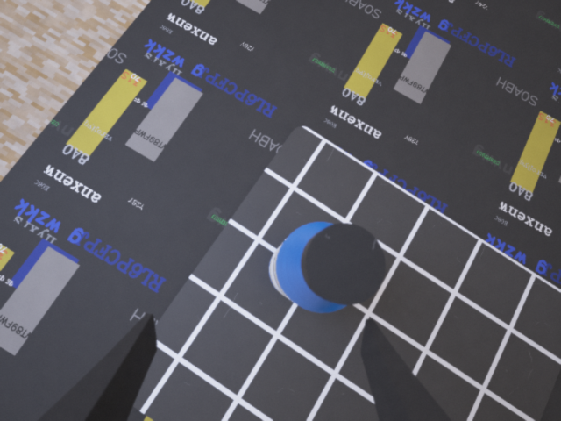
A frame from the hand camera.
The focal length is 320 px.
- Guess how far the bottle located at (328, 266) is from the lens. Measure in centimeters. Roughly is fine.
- ~12 centimeters
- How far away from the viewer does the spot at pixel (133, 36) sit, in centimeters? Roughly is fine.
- ~29 centimeters
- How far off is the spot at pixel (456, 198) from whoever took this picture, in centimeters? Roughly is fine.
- ~28 centimeters
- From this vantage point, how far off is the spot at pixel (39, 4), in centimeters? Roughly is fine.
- ~117 centimeters
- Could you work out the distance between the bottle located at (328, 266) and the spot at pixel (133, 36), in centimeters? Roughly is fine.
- ~28 centimeters
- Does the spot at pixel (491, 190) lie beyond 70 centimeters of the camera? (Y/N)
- N
